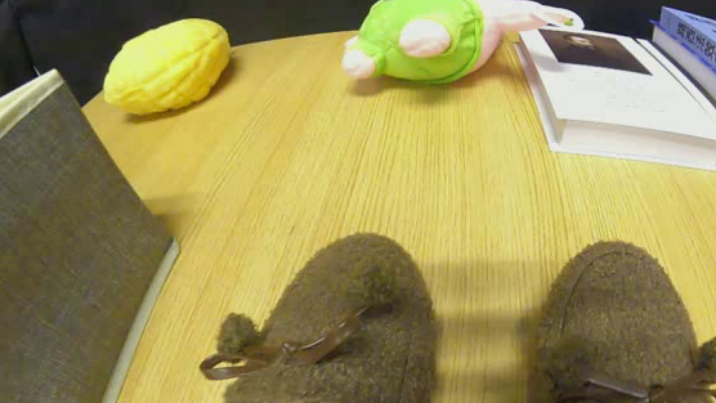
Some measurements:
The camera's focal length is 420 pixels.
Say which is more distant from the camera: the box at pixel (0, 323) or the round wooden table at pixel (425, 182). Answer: the round wooden table
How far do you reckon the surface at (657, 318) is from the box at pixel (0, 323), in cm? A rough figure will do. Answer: Roughly 30 cm in a straight line.
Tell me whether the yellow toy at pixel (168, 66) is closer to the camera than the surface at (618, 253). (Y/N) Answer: N
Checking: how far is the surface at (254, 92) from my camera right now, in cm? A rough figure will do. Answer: Around 50 cm.
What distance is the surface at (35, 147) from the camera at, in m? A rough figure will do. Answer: Close to 0.18 m.
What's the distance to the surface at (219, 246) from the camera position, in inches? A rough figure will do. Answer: 12 in from the camera.
